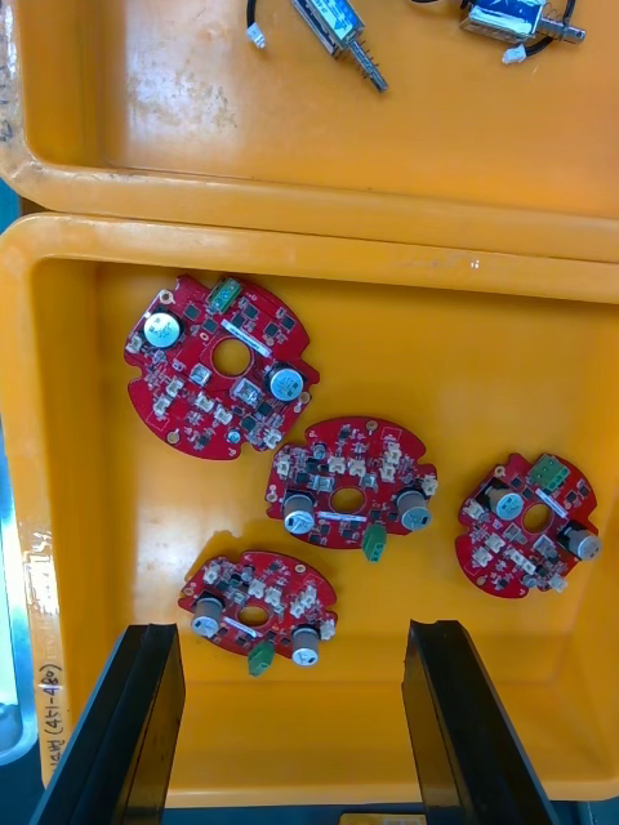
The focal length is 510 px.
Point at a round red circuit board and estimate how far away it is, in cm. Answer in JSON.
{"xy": [379, 462], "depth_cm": 27.2}
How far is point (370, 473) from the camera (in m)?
0.275
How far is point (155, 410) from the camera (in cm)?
25.1
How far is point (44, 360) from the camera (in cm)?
20.0
